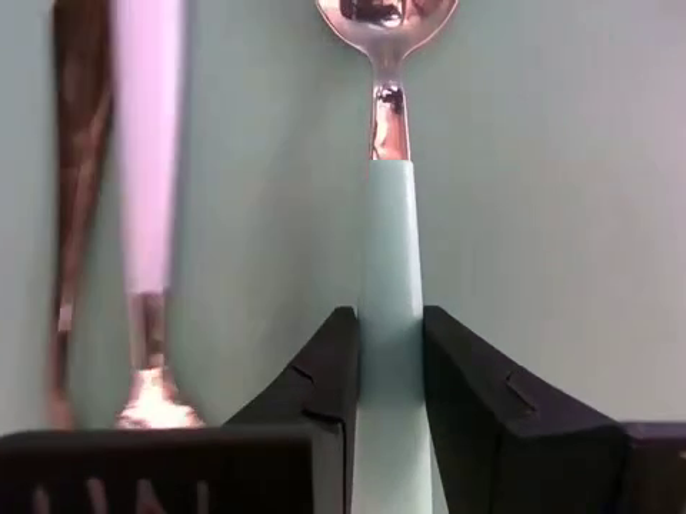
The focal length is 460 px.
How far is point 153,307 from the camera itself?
0.12 meters

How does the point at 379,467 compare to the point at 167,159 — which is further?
the point at 167,159

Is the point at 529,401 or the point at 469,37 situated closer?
the point at 529,401

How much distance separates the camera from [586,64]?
0.13 meters

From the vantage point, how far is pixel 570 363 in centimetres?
12.9

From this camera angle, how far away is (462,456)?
7.5cm

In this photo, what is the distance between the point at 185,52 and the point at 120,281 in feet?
0.20

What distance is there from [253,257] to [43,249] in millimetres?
54

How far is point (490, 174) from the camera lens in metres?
0.13

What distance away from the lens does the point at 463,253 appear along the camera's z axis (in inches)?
5.04

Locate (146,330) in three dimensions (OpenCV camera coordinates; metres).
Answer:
(-0.050, 0.019, 0.121)

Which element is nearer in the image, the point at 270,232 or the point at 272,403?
the point at 272,403

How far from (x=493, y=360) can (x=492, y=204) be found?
0.06m

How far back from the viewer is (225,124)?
0.12 metres

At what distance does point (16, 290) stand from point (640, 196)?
0.17 metres

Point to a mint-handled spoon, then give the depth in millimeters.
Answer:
(389, 257), 101 millimeters

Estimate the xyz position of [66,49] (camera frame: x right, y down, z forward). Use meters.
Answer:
(-0.071, -0.054, 0.121)

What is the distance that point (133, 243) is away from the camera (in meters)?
0.12
